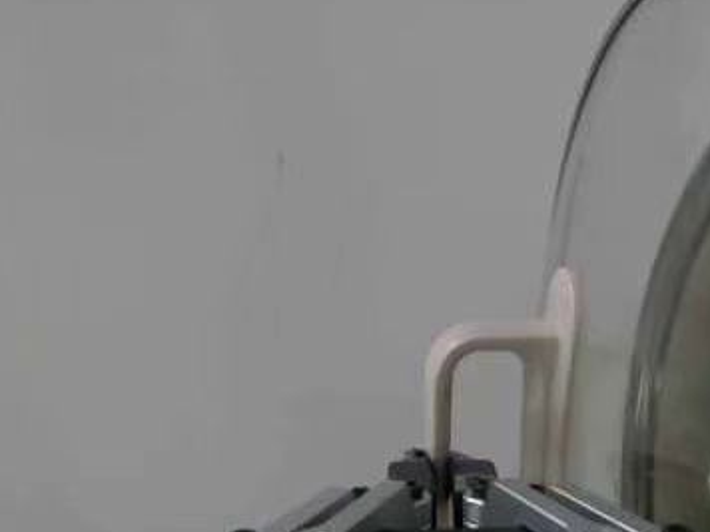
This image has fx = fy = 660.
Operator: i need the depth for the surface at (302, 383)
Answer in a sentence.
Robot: The depth of the surface at (302, 383) is 52.6 centimeters.
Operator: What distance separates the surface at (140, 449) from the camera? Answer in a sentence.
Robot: Along the camera's viewing axis, the surface at (140, 449) is 53.1 centimeters out.
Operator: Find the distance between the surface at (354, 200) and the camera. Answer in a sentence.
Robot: The surface at (354, 200) appears at a camera distance of 53.2 centimeters.
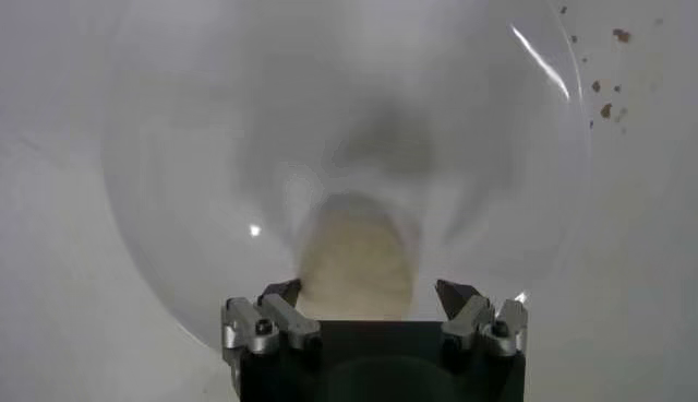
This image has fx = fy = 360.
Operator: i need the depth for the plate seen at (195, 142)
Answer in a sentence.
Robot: The depth of the plate seen at (195, 142) is 23.0 centimeters.
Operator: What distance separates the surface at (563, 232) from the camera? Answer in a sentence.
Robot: Along the camera's viewing axis, the surface at (563, 232) is 27.4 centimeters out.
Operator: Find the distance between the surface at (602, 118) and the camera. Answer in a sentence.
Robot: The surface at (602, 118) appears at a camera distance of 27.1 centimeters.
